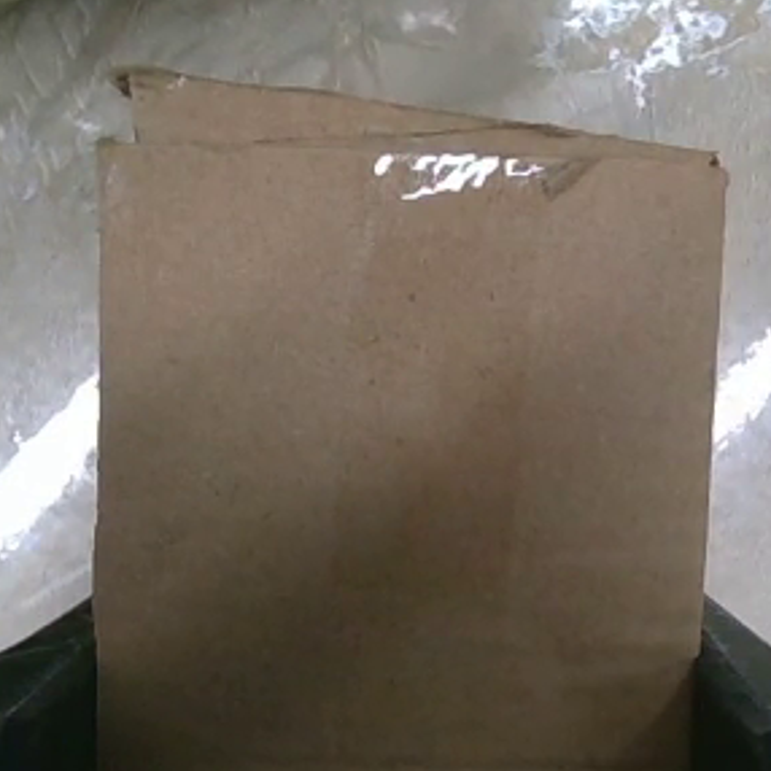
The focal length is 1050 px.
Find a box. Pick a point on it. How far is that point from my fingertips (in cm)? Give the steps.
Where the fingertips would meet: pixel (409, 581), depth ≈ 14.8 cm
Box: pixel (405, 615), depth ≈ 10.4 cm
Ahead = object depth - fingertip depth = 10.4 - 14.8 = -4.4 cm
Right of the fingertips ≈ 0.2 cm
Down from the fingertips ≈ -0.4 cm
Total distance = √(ahead² + right² + down²) = √((-4.4)² + 0.2² + (-0.4)²) = 4.4 cm
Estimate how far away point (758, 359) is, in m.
0.220
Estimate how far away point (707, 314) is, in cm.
10.2
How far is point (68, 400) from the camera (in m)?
0.208
